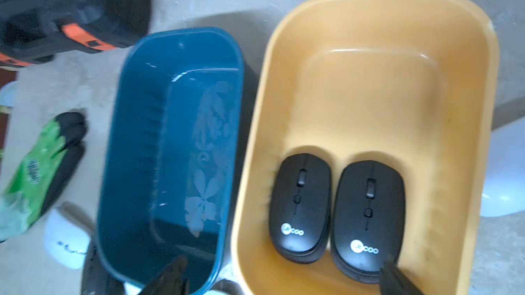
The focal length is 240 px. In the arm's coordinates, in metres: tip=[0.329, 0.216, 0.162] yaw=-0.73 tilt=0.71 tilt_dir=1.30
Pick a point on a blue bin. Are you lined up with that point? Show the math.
Blue bin: pixel (172, 146)
Spot straight below the gripper: (328, 225)
Gap right in the picture ≈ -0.207 m
Gap up in the picture ≈ 0.078 m
Picture right, in the arm's axes = (cos(yaw), sin(yaw)) = (cos(-0.73), sin(-0.73)) = (0.745, -0.667)
Picture up, in the arm's axes = (-sin(yaw), cos(yaw)) = (0.667, 0.745)
Move = gap right × picture right + gap up × picture up = -0.207 × (0.745, -0.667) + 0.078 × (0.667, 0.745) = (-0.102, 0.196) m
Goal = tip + move = (0.329, 0.216) + (-0.102, 0.196) = (0.227, 0.412) m
Length of the move = √((-0.102)² + 0.196²) = 0.221 m
Lined up (within 0.02 m)? 0.221 ≥ 0.02, so no
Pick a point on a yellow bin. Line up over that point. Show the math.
Yellow bin: pixel (378, 78)
Spot straight below the gripper: (328, 225)
Gap right in the picture ≈ 0.049 m
Gap up in the picture ≈ 0.128 m
Picture right, in the arm's axes = (cos(yaw), sin(yaw)) = (cos(-0.73), sin(-0.73)) = (0.745, -0.667)
Picture up, in the arm's axes = (-sin(yaw), cos(yaw)) = (0.667, 0.745)
Move = gap right × picture right + gap up × picture up = 0.049 × (0.745, -0.667) + 0.128 × (0.667, 0.745) = (0.122, 0.063) m
Goal = tip + move = (0.329, 0.216) + (0.122, 0.063) = (0.451, 0.279) m
Length of the move = √(0.122² + 0.063²) = 0.137 m
Lined up to begin with (within 0.02 m)? 0.137 ≥ 0.02, so no
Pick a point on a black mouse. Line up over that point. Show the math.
Black mouse: pixel (301, 191)
Spot straight below the gripper: (328, 225)
Gap right in the picture ≈ -0.025 m
Gap up in the picture ≈ 0.028 m
Picture right, in the arm's axes = (cos(yaw), sin(yaw)) = (cos(-0.73), sin(-0.73)) = (0.745, -0.667)
Picture up, in the arm's axes = (-sin(yaw), cos(yaw)) = (0.667, 0.745)
Move = gap right × picture right + gap up × picture up = -0.025 × (0.745, -0.667) + 0.028 × (0.667, 0.745) = (0.000, 0.038) m
Goal = tip + move = (0.329, 0.216) + (0.000, 0.038) = (0.329, 0.254) m
Length of the move = √(0.000² + 0.038²) = 0.038 m
Lined up to begin with (within 0.02 m)? 0.038 ≥ 0.02, so no
